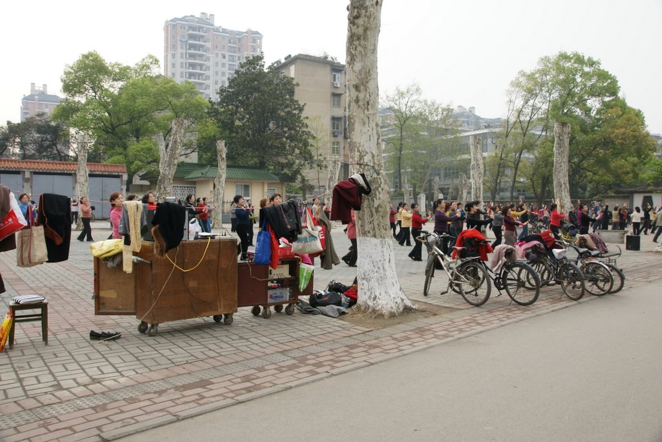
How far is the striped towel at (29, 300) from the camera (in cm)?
591.0
